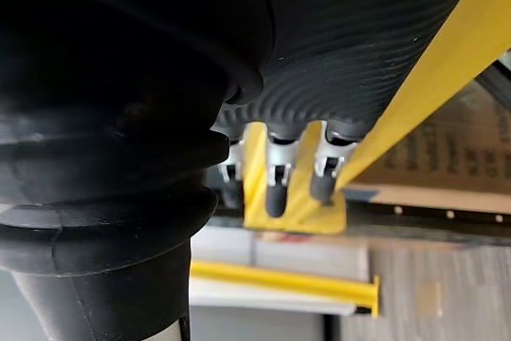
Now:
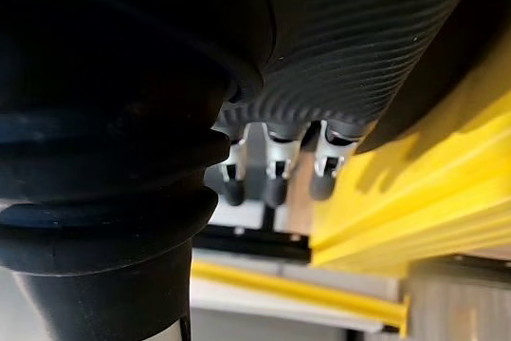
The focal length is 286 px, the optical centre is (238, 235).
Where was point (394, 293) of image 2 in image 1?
[365, 272]
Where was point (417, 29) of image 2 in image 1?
on the gripper
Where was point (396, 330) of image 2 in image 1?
[369, 310]
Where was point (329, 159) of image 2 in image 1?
on the gripper
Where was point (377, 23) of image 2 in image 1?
on the gripper
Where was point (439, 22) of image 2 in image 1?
on the gripper
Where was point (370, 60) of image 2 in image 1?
on the gripper
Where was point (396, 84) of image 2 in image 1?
on the gripper
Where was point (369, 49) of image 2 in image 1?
on the gripper
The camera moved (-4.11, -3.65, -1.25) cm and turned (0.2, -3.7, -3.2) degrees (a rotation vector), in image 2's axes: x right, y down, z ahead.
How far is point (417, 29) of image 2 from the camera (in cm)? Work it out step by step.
Match in image 1: it moves with the camera, so can't triangulate
Depth by eye ≈ 6.8 cm
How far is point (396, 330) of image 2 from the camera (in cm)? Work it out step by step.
Match in image 1: (369, 310)
Lens distortion: small
Without the rotation = (369, 310) rotated by (-0.2, 3.7, 3.2) degrees = (388, 321)
Shift in y = 321 - 330 = -9 px, too small to triangulate
Depth by eye ≈ 112.9 cm
